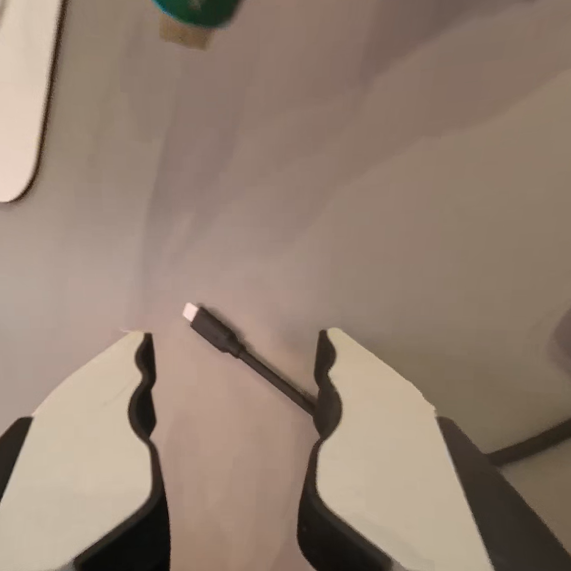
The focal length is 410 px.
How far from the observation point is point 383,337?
16.1cm

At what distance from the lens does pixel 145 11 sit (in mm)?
214

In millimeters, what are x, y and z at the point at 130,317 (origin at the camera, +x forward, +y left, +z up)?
(206, 81, -18)

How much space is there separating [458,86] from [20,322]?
0.249 metres

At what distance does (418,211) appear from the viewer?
0.162m

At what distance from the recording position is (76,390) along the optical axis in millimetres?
89

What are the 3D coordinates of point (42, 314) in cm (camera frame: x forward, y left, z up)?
(23.0, 14.6, -1.9)

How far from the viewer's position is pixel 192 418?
0.615ft

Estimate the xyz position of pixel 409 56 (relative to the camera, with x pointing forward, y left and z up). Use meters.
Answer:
(0.169, -0.041, 0.075)

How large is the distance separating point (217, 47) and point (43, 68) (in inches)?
4.22

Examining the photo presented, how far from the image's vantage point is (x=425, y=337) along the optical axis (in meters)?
0.156

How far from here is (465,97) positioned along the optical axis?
161 mm

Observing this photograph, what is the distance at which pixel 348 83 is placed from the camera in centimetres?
17.6

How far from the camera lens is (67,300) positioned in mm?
223
